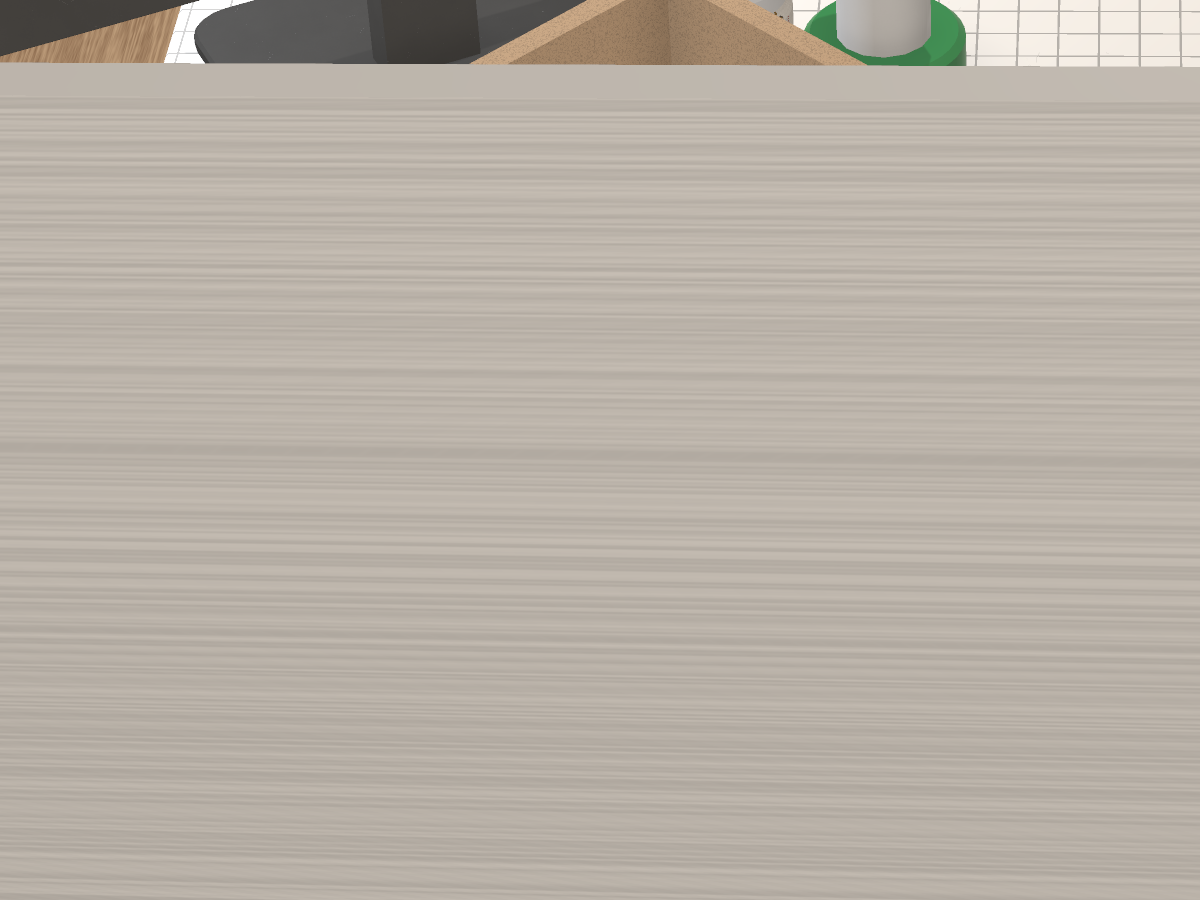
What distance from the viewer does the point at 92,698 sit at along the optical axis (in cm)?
166.3

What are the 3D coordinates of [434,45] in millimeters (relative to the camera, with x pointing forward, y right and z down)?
(2438, -92, -225)

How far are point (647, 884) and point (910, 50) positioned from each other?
0.80 m

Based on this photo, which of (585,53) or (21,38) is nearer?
(585,53)

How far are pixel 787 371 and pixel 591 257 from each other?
0.269ft

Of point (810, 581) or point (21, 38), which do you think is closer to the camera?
point (810, 581)

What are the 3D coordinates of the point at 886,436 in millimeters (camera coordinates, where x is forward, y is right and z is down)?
(1547, 101, -5)

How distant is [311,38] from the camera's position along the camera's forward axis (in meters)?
2.48

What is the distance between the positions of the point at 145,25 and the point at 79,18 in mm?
1375

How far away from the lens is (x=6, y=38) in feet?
7.72

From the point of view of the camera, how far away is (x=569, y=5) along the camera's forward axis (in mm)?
2487

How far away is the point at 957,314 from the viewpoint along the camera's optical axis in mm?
1510

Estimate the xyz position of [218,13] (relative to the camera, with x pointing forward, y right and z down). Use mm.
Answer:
(2502, -217, -249)

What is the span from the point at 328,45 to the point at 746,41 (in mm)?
441

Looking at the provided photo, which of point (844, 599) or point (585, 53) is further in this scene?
point (585, 53)

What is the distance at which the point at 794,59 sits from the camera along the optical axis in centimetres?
206.7

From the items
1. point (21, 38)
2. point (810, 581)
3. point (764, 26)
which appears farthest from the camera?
point (21, 38)

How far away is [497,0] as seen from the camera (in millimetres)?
2496

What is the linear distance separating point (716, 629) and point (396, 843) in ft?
0.56

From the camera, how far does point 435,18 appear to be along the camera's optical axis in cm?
242.8

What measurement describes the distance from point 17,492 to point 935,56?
2.963ft

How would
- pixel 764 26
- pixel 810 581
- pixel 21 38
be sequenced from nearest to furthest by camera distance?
pixel 810 581 → pixel 764 26 → pixel 21 38

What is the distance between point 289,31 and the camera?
8.148 ft
